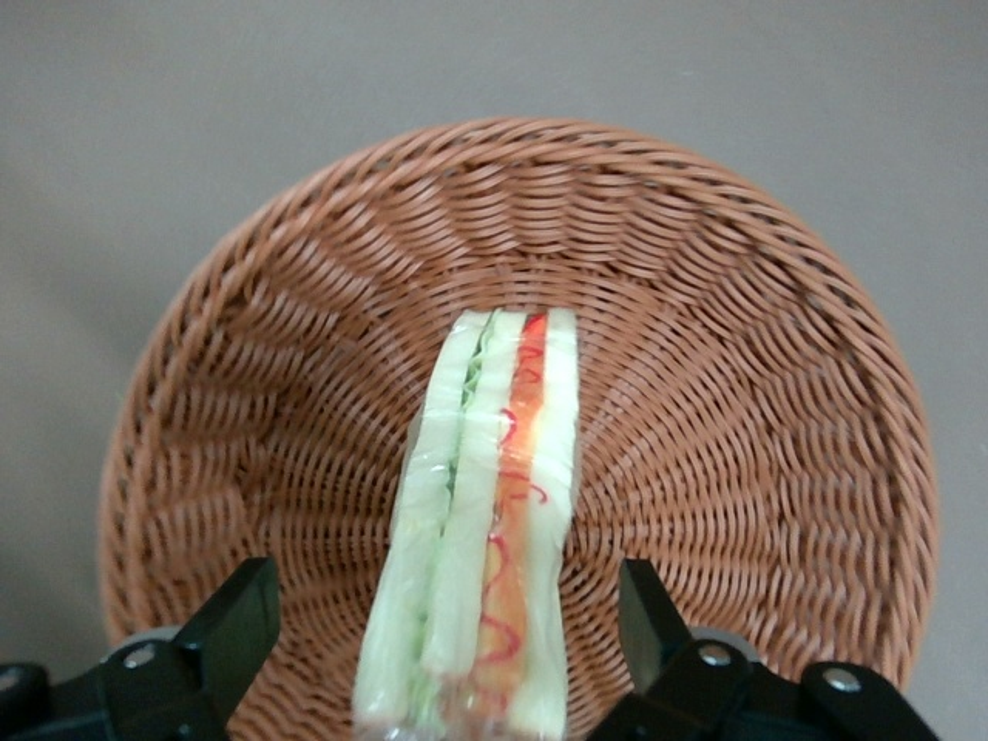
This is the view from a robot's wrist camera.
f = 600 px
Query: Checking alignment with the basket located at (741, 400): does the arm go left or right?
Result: Right
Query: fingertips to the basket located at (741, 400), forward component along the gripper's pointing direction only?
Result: 92 mm
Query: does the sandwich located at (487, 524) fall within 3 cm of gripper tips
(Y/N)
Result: Y
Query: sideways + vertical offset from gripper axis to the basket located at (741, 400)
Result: Right 115 mm, up 28 mm
